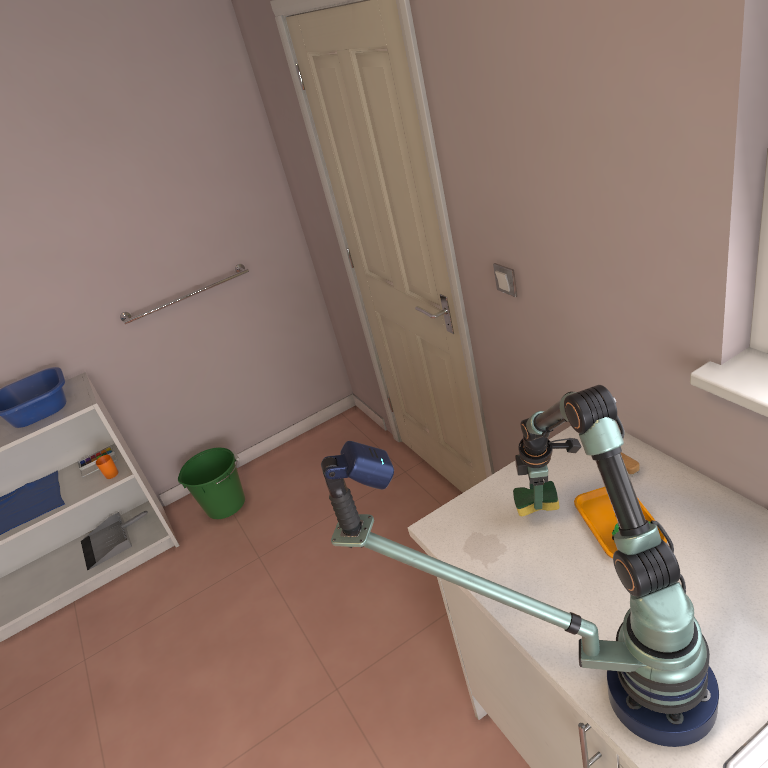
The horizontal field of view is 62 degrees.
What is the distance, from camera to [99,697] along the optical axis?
247.7 cm

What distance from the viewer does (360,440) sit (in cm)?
345.7

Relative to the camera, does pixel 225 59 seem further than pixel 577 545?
Yes

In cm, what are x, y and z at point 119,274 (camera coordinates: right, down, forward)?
(-117.0, -48.4, 283.4)

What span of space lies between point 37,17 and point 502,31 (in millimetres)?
1885

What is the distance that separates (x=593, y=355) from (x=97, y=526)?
8.636 ft

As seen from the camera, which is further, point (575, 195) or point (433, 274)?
point (433, 274)

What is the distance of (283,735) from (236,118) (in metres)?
2.479

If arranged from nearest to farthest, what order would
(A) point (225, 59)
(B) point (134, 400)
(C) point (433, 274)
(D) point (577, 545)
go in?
(D) point (577, 545) → (C) point (433, 274) → (A) point (225, 59) → (B) point (134, 400)

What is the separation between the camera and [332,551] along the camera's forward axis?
9.288 feet

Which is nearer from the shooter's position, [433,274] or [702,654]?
[702,654]

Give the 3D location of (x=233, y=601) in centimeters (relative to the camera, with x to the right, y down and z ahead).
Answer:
(-64.0, 92.5, 272.3)

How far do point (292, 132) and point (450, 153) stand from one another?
1.167 metres

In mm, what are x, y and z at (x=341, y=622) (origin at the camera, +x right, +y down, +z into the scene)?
(-166, 934, 2508)

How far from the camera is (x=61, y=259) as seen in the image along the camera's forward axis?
2.696 m

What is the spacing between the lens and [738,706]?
1.076m

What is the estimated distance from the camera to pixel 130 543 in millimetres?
3022

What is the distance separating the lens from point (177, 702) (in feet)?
7.809

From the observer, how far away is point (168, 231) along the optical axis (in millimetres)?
2870

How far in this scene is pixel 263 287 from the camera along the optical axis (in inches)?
125.86

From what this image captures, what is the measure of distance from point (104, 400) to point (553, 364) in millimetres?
2151

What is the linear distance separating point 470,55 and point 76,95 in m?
1.739

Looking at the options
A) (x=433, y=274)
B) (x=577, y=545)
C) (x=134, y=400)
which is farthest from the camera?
(x=134, y=400)
